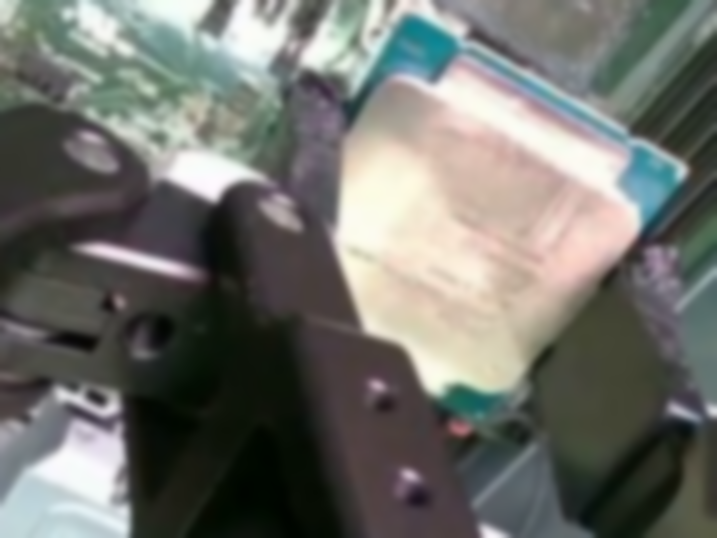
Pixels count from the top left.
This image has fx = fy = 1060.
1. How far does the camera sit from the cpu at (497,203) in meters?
Roughly 0.143 metres from the viewpoint.
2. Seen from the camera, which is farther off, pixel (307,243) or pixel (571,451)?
Pixel (571,451), I'd say.
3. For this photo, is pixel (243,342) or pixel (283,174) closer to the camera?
Pixel (243,342) is closer.
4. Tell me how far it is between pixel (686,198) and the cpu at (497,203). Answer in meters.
roughly 0.182 metres
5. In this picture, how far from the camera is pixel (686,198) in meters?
Roughly 0.307 metres.
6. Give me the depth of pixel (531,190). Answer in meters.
That's 0.142 metres.
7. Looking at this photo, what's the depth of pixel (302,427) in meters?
Close to 0.081 metres.
